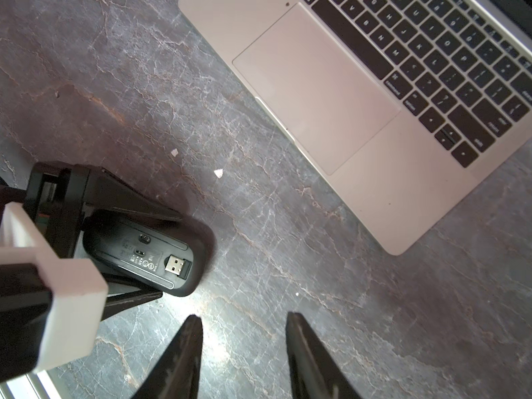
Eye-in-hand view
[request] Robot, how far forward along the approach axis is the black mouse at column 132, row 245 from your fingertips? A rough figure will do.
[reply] 92 millimeters
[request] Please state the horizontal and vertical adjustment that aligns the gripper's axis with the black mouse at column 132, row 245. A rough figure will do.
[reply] Left by 94 millimeters, down by 31 millimeters
